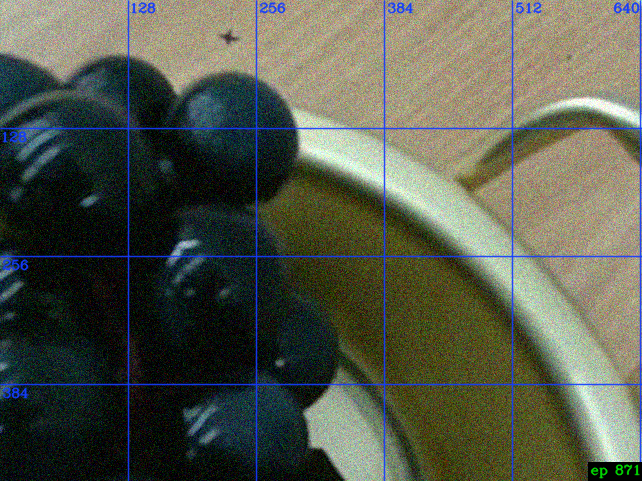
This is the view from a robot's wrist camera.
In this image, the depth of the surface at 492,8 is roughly 23 cm.
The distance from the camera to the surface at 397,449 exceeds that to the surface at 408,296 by 3 cm.
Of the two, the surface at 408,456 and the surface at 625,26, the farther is the surface at 625,26.
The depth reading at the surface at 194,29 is 22 cm.
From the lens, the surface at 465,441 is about 15 cm away.
